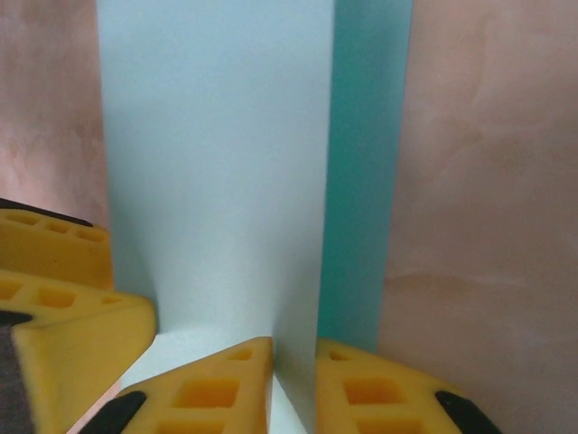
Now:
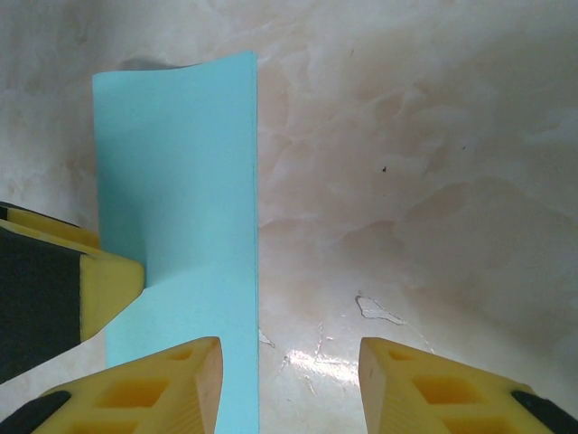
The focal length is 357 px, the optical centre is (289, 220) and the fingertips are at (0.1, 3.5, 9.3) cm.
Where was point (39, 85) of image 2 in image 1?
[38, 11]
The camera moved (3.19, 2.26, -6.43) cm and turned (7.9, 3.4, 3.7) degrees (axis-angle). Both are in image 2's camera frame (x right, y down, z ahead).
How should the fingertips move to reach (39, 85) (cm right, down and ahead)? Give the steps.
In image 1: (38, 11)
Lens distortion: too large to triangulate
Depth: about 24.3 cm
Right of the camera: about -17.3 cm
Down from the camera: about -9.4 cm
From the fingertips = (right, down, depth) - fingertips = (-17.3, -9.4, 24.3) - (0.1, 3.5, 9.3) = (-17.4, -12.9, 15.0) cm
Between the fingers? no
